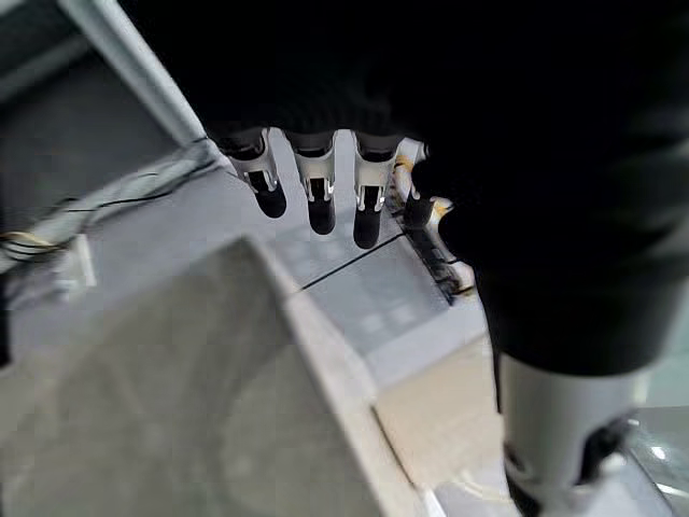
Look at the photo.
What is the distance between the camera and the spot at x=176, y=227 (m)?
~0.782m
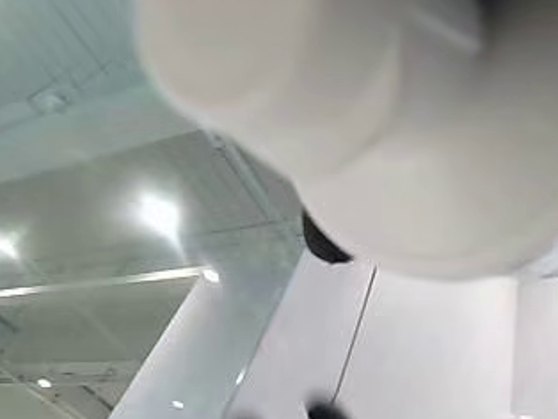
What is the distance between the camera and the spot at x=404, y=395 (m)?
~0.864m
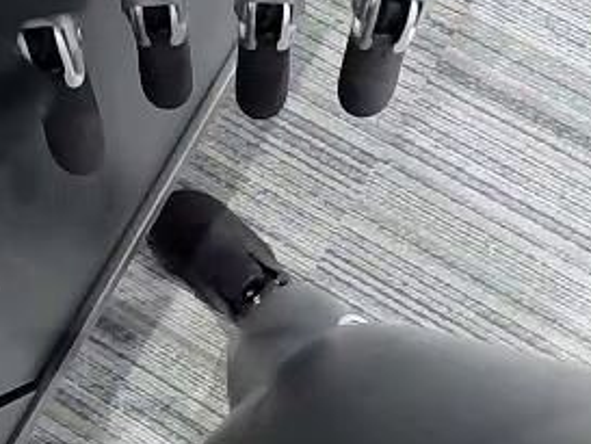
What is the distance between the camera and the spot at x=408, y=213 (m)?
~0.570m
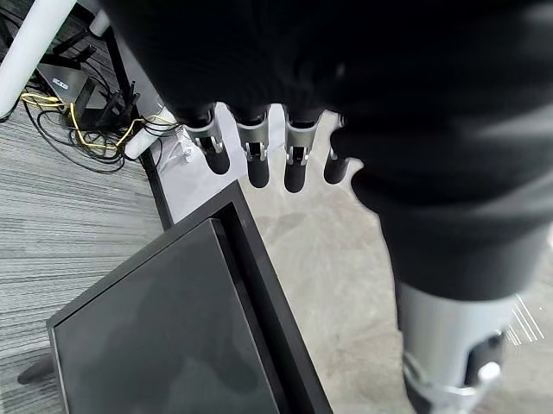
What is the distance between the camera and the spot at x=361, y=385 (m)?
~0.217m
